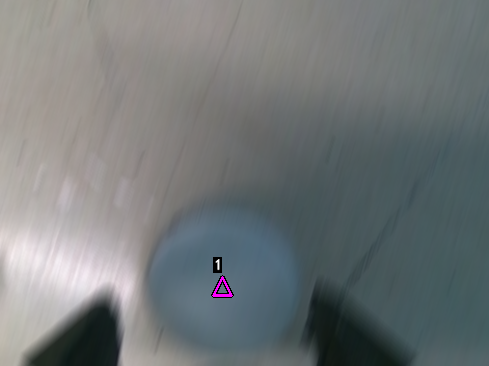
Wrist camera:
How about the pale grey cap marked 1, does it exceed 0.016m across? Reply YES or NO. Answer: YES
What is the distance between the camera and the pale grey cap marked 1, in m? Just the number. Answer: 0.100
